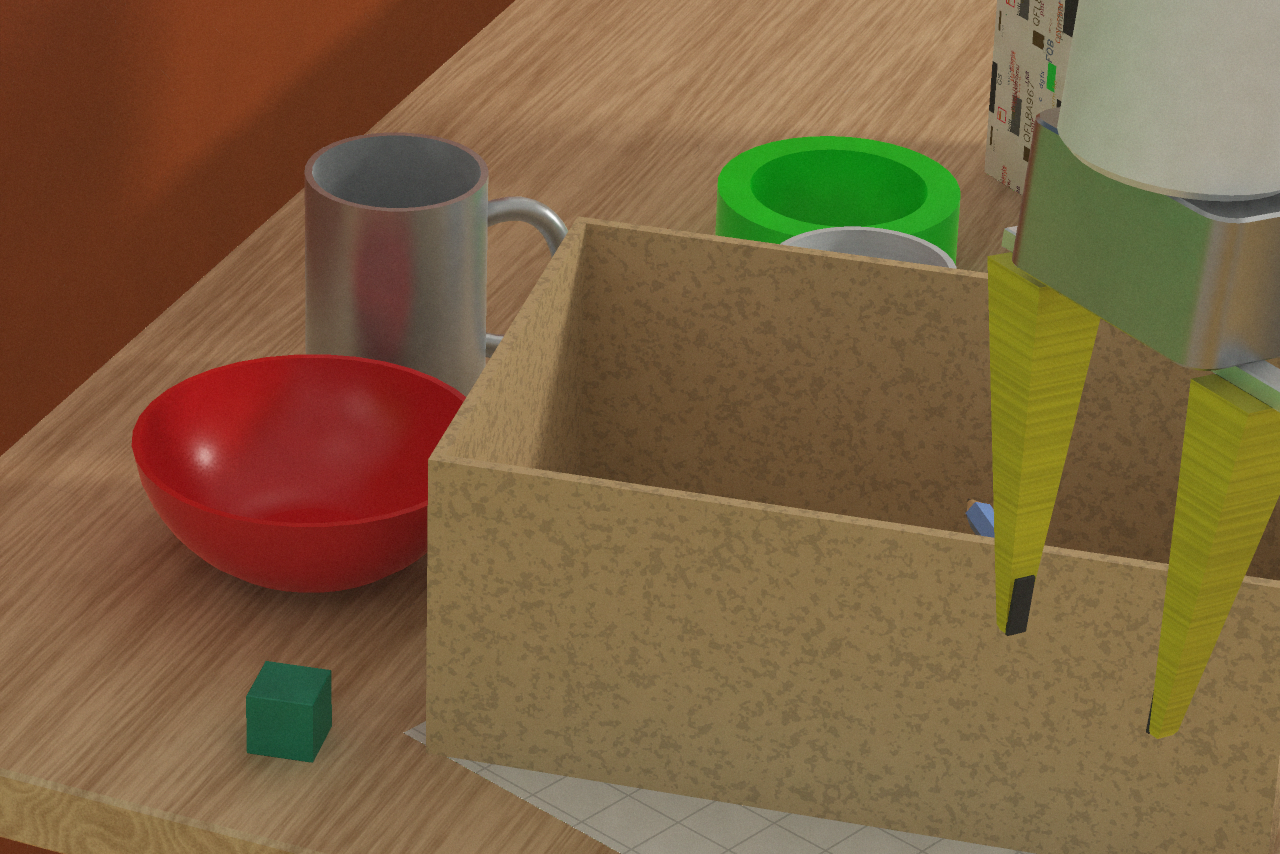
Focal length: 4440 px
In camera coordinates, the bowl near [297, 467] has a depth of 1.74 m.
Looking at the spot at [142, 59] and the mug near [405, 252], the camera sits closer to the mug near [405, 252].
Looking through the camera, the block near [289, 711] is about 1.57 m away.
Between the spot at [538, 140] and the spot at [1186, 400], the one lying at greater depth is the spot at [538, 140].
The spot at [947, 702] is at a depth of 1.52 m.
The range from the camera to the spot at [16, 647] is 1.64 m.
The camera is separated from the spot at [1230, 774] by 1.51 m.
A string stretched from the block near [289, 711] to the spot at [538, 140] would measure 0.53 m.
